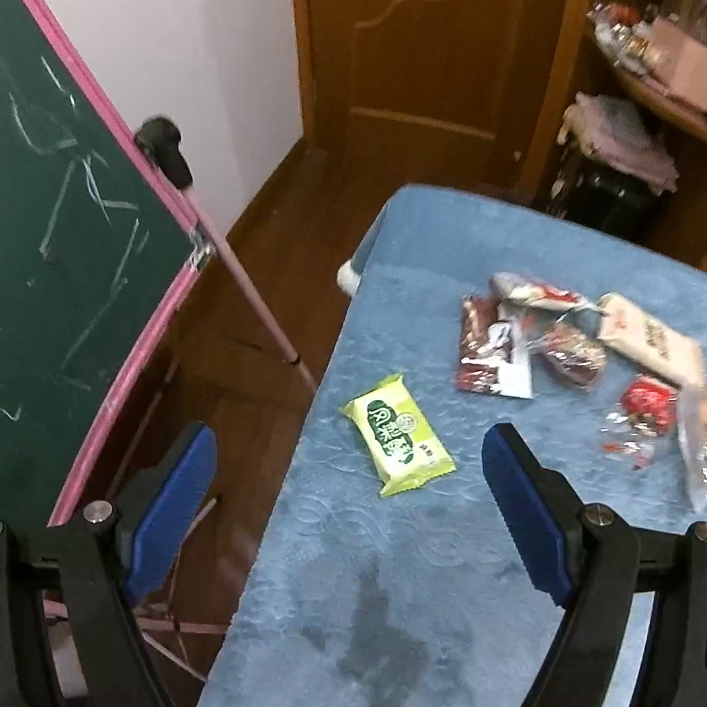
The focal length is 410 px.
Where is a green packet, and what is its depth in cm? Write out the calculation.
Position in the image: (397, 442)
Edges: (368, 448), (428, 421)
Size in the image = sqrt((428 - 368)**2 + (448 - 421)**2) = 66 px
True size ~ 4.1 cm
Depth = focal length * true size / size in the image = 410 * 4.1 / 66 = 25.5 cm
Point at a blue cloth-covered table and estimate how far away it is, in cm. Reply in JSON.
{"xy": [414, 590], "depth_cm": 20.0}
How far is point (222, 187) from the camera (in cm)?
109.1
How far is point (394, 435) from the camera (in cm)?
24.1
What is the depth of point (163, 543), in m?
0.073
